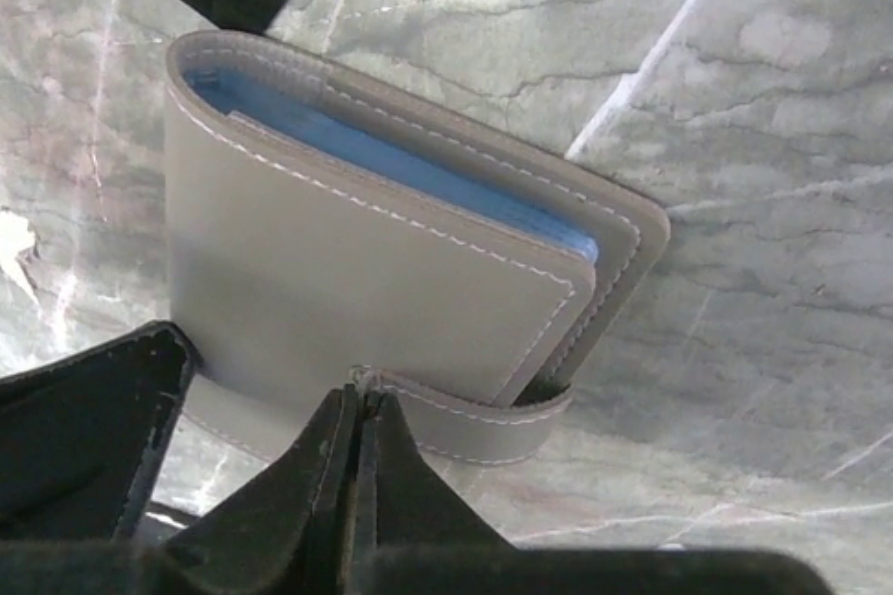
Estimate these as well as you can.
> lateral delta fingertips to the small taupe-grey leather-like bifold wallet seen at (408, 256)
It comes to 0.008 m right.
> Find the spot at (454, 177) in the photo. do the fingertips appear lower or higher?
The fingertips are lower in the photo.
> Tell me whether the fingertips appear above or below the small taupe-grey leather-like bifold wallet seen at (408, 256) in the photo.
The fingertips appear below the small taupe-grey leather-like bifold wallet seen at (408, 256) in the photo.
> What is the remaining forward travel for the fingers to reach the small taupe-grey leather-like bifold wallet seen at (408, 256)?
Estimated 0.005 m.
